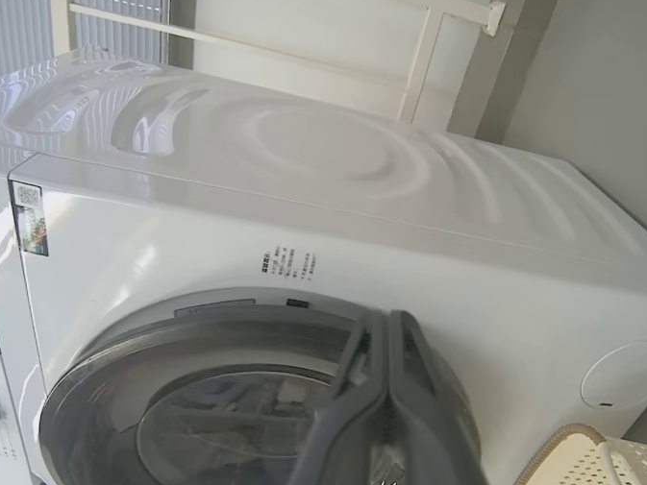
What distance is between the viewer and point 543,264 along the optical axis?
0.416m

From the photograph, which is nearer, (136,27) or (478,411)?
(478,411)

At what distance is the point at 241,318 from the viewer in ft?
1.273

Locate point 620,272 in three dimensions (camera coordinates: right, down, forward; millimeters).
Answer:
(294, 30, 430)

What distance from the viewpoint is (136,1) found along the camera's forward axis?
3.534 feet

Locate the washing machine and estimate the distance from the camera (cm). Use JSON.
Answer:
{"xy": [335, 153], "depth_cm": 54.1}

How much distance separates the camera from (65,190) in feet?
1.247

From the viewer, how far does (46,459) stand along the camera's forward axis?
473mm

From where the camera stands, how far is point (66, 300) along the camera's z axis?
0.430 metres

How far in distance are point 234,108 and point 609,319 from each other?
19.04 inches

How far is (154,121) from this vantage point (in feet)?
1.687

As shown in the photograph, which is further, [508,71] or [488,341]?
[508,71]

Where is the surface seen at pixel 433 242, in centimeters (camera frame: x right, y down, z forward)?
(10.0, 0.1, 41.2)

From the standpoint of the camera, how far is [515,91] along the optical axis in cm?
99.5

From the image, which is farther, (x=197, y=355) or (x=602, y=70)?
(x=602, y=70)

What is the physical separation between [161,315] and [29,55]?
1.047m

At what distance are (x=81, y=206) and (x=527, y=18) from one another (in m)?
0.925

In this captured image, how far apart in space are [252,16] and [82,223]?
844mm
